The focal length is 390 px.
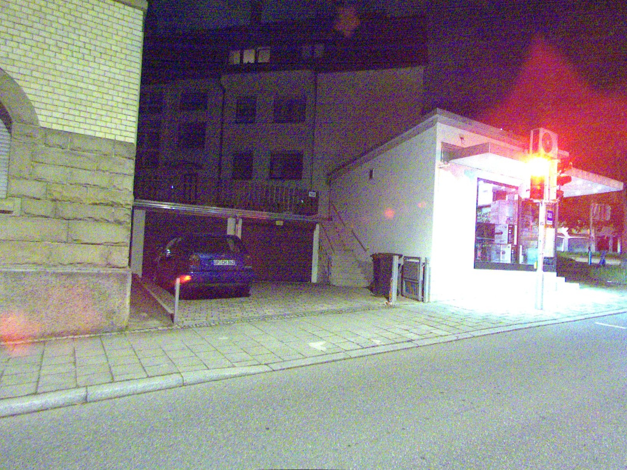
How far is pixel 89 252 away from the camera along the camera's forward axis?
209 inches

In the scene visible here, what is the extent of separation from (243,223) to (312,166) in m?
5.90

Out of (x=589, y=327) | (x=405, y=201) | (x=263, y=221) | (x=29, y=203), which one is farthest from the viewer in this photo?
(x=263, y=221)

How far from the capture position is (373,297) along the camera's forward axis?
8946mm

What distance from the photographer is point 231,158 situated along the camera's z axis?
21511mm

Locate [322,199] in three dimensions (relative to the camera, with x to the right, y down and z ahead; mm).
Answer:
(419, -1524, 17540)

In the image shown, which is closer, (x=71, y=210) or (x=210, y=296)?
(x=71, y=210)

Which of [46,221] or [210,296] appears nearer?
[46,221]

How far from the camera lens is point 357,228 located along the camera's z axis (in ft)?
43.5

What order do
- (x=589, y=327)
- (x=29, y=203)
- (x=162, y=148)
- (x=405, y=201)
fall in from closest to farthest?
(x=29, y=203) < (x=589, y=327) < (x=405, y=201) < (x=162, y=148)

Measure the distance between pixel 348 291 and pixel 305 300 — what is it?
191cm

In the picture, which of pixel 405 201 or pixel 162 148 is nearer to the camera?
pixel 405 201

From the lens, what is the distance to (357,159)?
13643 mm

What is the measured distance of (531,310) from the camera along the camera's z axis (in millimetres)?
8149

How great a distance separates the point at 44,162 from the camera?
506 centimetres

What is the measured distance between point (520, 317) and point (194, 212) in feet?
31.1

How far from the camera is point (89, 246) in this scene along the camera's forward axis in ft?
17.4

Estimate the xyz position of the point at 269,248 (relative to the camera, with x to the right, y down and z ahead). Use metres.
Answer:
(-1.54, 0.46, 13.29)

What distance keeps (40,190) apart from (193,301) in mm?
3470

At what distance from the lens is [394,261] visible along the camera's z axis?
33.3 ft

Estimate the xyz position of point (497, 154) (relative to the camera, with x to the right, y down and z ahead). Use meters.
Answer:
(4.01, -1.70, 8.53)

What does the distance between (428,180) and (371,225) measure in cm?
332

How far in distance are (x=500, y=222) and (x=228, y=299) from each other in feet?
25.5
